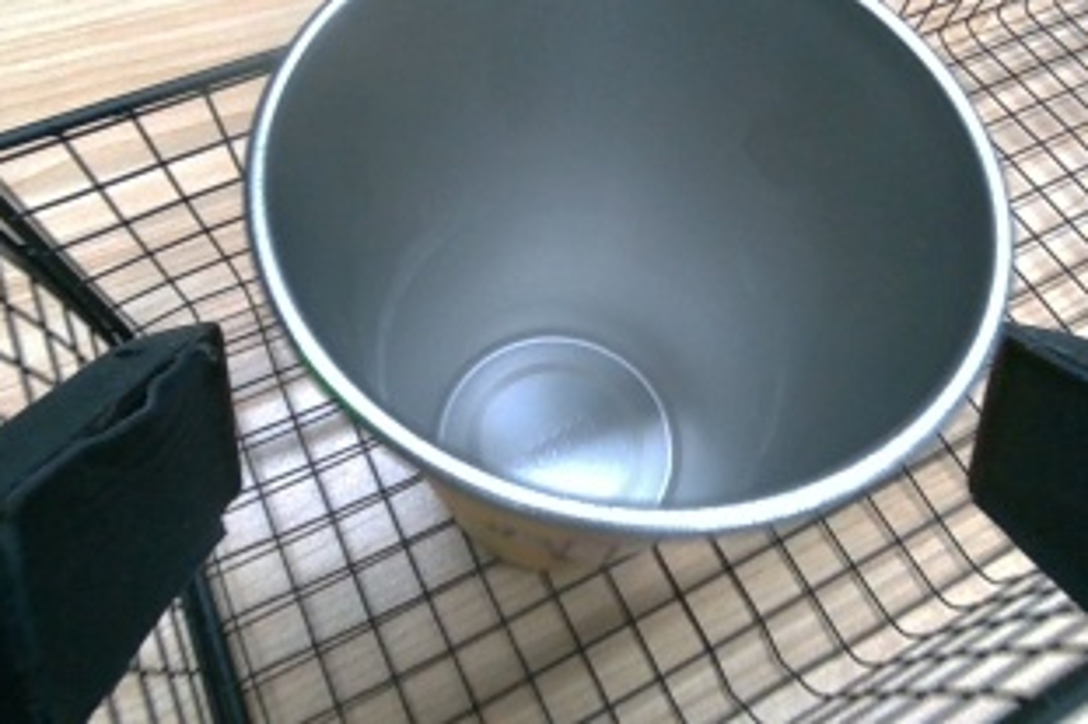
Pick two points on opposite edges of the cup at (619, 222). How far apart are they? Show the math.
Physical size: about 8.3 cm
Edges: (270, 303), (986, 139)
Size in pixels = sqrt((986 - 270)^2 + (303 - 139)^2) = 735 px
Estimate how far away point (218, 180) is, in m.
0.218
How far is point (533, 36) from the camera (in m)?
0.117
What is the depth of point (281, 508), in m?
0.176
